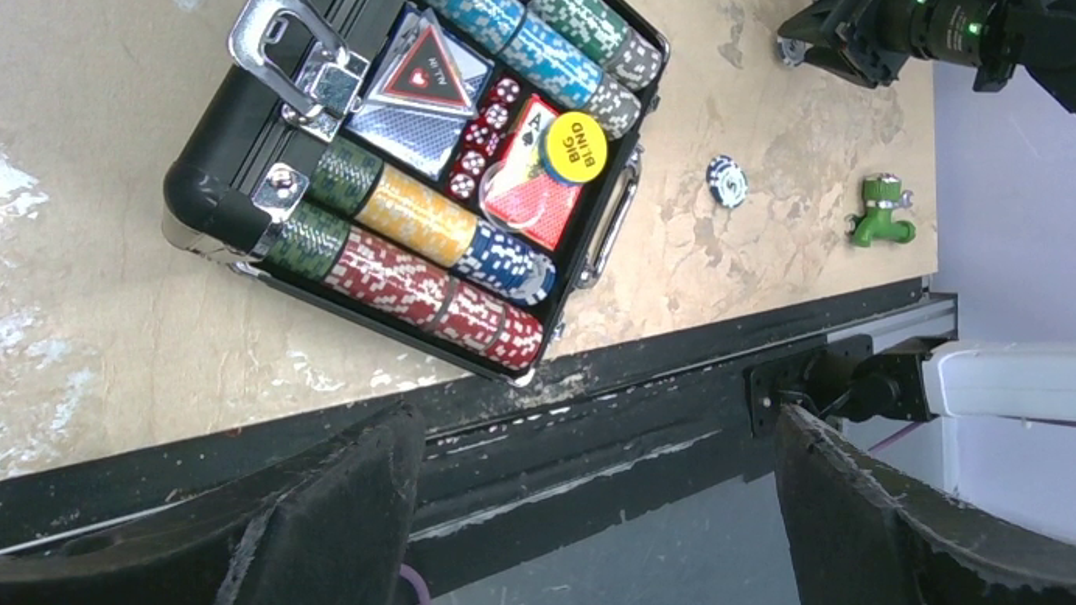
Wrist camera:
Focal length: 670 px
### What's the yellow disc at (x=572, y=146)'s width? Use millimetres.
That'd be about 50 mm.

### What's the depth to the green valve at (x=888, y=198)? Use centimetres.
Roughly 74.3 cm.

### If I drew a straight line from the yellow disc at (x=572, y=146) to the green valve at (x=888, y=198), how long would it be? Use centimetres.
That's roughly 42.0 cm.

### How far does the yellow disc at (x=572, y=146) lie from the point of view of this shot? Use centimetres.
It's about 48.0 cm away.

